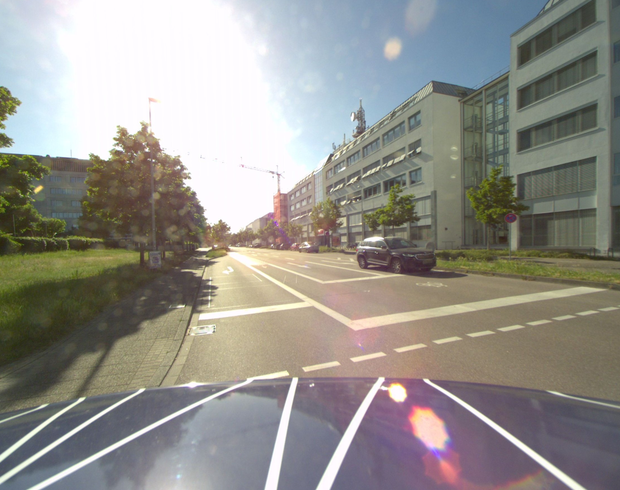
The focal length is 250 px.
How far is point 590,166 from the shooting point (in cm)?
2098

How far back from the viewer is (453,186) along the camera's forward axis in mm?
31782

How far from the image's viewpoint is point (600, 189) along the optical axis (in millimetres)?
18354

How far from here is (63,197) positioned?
243ft

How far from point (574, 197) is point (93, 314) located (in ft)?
92.9

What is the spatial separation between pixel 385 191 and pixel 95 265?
119ft

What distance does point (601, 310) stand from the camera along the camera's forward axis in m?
5.84

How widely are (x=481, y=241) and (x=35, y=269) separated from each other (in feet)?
141

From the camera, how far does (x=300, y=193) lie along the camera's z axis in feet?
245

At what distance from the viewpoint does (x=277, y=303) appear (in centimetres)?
729

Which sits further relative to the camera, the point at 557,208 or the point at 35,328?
the point at 557,208

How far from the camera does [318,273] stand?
13646mm

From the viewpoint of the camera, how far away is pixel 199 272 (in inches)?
585

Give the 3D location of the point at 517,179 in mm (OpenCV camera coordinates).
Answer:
(17512, -5542, 22851)

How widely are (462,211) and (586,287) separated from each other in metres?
27.4

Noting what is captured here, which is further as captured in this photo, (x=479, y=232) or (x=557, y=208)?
(x=479, y=232)

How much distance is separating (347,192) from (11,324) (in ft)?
159

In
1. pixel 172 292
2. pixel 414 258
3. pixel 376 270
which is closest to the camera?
pixel 172 292

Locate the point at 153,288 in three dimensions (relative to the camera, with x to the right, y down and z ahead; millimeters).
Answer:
(-5897, 1653, 9202)

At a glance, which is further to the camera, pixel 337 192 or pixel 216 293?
pixel 337 192

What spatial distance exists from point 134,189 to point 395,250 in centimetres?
1529

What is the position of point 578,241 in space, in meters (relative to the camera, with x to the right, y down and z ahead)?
(19.22, -0.25, 19.57)

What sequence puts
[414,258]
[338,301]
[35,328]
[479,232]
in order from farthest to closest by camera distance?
[479,232] > [414,258] > [338,301] > [35,328]
